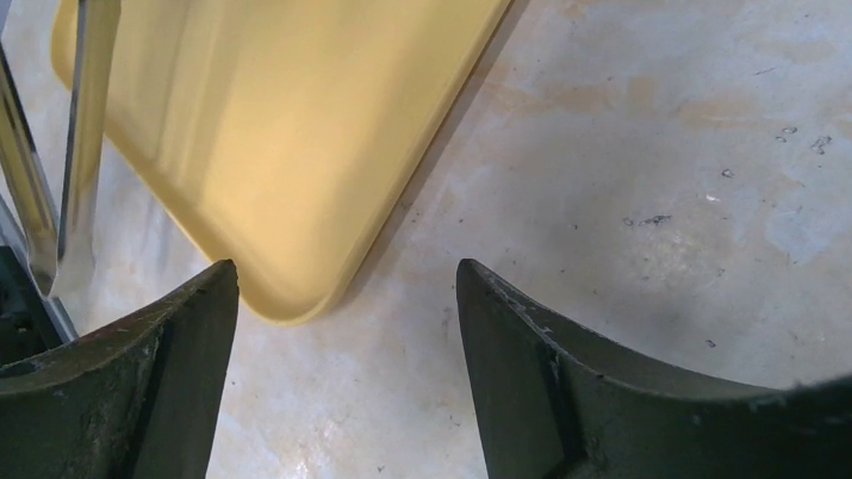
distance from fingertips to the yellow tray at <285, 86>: 109 mm
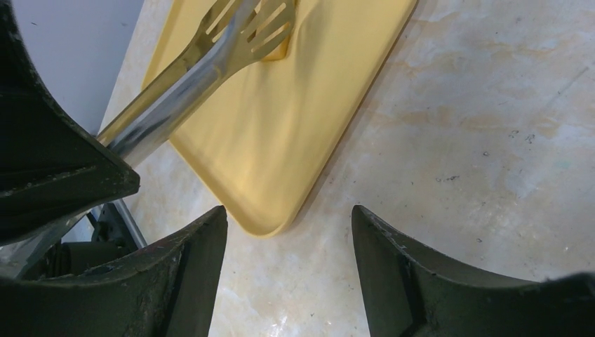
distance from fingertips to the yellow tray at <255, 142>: 123 mm
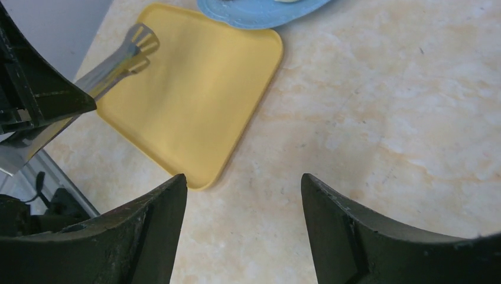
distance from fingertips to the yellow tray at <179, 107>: 250 mm
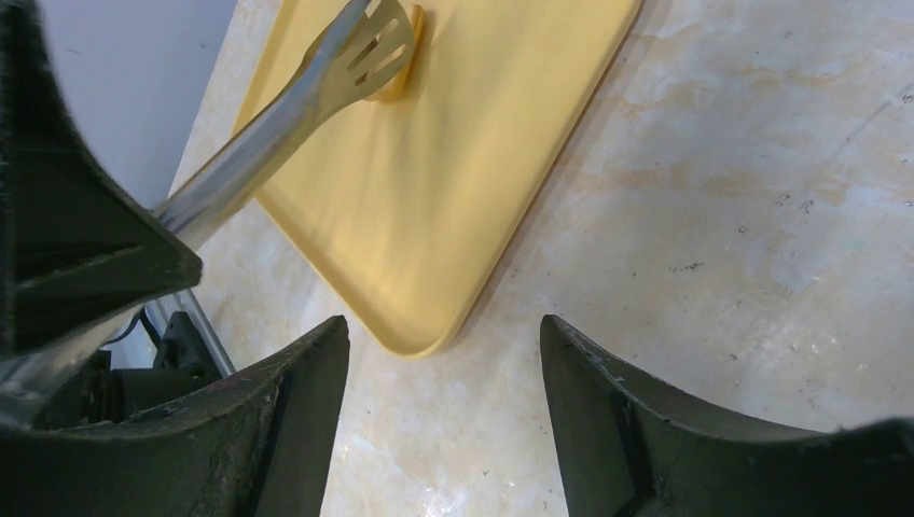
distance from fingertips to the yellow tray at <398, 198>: 137 mm
